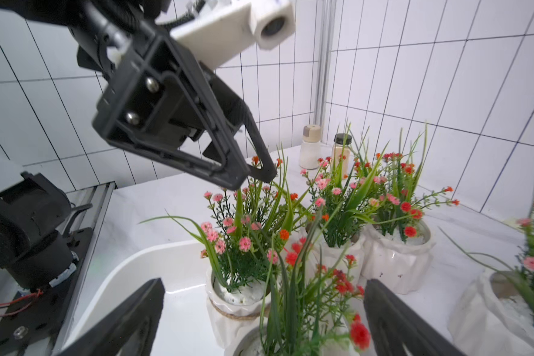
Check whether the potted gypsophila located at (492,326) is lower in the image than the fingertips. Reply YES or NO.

YES.

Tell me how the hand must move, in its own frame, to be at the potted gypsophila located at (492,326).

Right: 21.3 centimetres, down: 11.5 centimetres, forward: 4.9 centimetres.

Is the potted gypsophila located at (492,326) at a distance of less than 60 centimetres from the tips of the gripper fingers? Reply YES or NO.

YES.

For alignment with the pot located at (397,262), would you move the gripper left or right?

right

